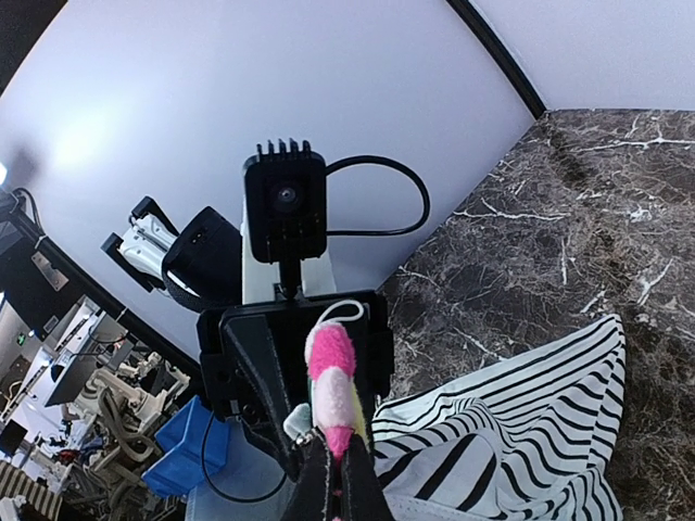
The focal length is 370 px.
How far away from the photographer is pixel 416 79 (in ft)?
2.317

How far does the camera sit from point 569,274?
0.412 m

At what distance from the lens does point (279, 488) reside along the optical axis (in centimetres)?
52.1

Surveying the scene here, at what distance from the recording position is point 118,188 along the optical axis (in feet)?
2.161

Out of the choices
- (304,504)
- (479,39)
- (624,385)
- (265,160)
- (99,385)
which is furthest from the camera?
(99,385)

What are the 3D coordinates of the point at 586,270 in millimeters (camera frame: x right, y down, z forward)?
(311, 12, 392)

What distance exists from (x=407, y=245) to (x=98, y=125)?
0.703 m

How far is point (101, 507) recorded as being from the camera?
2319 millimetres

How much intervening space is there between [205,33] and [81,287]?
0.594m

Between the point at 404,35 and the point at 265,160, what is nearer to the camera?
the point at 265,160

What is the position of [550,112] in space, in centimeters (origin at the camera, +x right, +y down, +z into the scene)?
(48.1, -33.7, 70.1)

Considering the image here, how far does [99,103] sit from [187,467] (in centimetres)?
78.5

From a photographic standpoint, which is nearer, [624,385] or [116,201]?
[624,385]

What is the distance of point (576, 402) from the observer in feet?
0.958

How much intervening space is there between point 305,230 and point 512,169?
0.645 meters

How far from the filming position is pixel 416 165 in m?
0.753

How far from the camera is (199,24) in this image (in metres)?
0.593

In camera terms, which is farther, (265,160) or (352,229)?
(352,229)

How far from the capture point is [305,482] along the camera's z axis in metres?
0.068

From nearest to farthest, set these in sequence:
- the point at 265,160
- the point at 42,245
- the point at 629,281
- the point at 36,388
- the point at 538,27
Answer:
the point at 265,160
the point at 629,281
the point at 538,27
the point at 42,245
the point at 36,388

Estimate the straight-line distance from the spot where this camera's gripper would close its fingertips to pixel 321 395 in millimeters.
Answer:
17

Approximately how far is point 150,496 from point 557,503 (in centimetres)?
311.5

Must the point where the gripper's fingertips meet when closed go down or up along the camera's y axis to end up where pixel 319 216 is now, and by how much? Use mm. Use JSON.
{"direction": "up", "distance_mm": 73}

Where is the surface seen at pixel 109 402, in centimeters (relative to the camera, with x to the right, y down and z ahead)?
(-159.0, 98.0, 212.9)

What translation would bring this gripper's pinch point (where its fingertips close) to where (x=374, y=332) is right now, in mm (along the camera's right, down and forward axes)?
(17, -18, 81)

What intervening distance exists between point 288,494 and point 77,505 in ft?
10.433

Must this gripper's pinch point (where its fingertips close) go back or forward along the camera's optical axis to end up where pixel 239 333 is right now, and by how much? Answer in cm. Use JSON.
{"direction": "forward", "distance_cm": 6.4}
